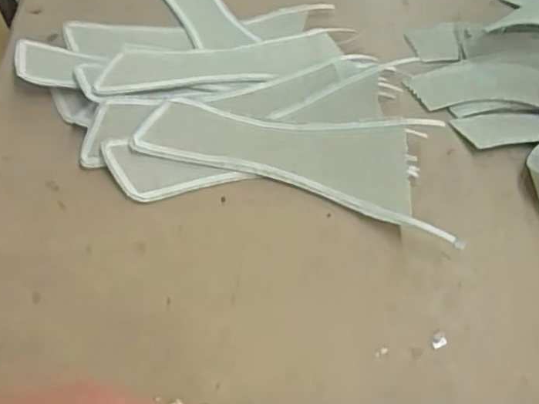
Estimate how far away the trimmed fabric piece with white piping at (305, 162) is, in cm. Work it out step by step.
Endpoints: (131, 145), (462, 244)
Real size: about 19.6 cm
Size in the image = sqrt((462 - 131)^2 + (244 - 145)^2) = 345 px
Focal length: about 600 px
Depth = focal length * real size / size in the image = 600 * 19.6 / 345 = 34.1 cm
